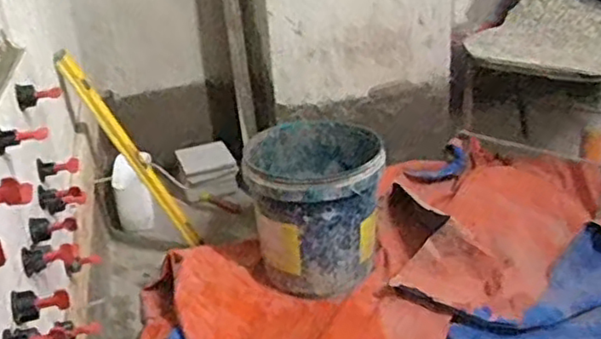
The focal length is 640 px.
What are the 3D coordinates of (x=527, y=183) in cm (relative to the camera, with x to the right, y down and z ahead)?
(64.2, 4.0, 180.5)

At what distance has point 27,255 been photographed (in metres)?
0.671

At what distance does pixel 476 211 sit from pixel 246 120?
71.6 centimetres

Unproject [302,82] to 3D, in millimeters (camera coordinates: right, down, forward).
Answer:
(6, -237, 1735)

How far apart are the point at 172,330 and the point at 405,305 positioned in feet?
1.630

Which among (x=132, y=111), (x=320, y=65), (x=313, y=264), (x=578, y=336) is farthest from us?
(x=132, y=111)

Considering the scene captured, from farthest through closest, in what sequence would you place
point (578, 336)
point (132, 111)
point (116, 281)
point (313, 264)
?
point (132, 111), point (116, 281), point (313, 264), point (578, 336)

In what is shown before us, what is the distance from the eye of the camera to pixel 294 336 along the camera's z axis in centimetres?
131.3

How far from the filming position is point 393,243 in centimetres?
156.6

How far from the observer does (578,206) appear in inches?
66.07

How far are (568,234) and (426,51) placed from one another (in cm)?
61.0

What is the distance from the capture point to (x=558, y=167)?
1825 millimetres

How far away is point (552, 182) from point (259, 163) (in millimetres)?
848

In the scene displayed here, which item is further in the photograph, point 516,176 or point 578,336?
point 516,176

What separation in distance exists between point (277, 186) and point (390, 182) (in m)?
0.551

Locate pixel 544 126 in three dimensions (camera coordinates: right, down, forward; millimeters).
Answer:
(789, -139, 2063)

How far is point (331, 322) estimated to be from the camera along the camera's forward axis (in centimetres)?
135.0

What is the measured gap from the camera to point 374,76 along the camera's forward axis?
1783 millimetres

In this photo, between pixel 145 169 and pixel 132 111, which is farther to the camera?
pixel 132 111

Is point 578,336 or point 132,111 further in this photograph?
point 132,111

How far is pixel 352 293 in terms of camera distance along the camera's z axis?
1.445 meters

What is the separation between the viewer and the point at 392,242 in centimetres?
156.9

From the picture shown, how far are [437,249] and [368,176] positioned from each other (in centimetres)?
25.8
